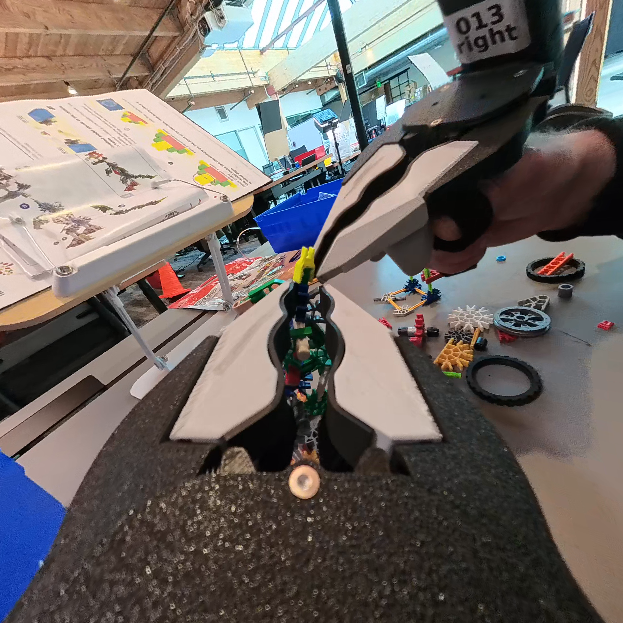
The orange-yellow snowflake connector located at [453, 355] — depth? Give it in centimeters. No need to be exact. 23 cm.
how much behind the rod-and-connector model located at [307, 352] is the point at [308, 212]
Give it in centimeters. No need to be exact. 44 cm.
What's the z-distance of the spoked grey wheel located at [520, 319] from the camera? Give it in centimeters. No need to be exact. 23 cm.
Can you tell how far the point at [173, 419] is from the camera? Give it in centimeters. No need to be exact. 7 cm.
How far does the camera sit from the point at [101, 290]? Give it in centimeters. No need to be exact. 26 cm.
